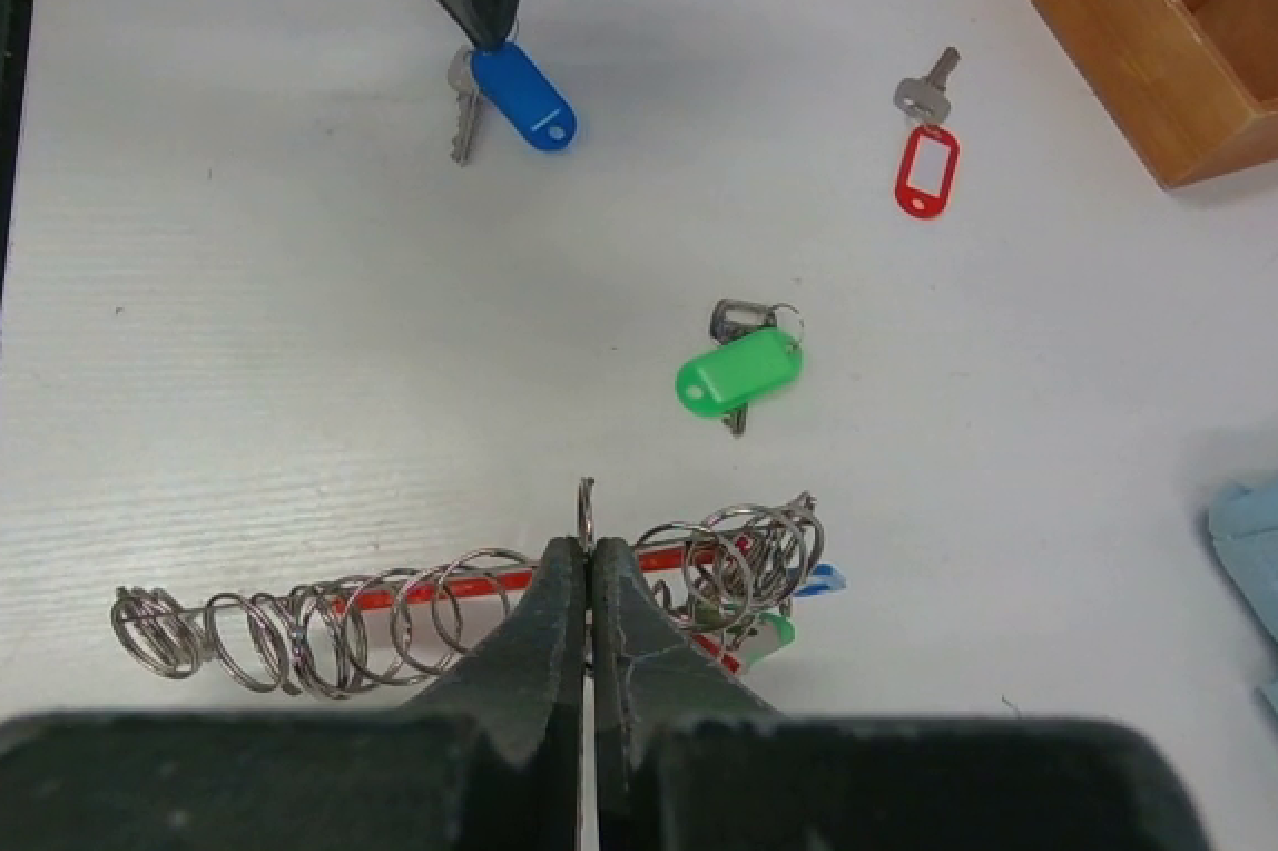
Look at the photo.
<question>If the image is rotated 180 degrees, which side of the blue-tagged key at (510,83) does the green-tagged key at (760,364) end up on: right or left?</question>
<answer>left</answer>
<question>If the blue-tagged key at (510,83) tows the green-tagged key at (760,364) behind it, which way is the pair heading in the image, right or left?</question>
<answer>left</answer>
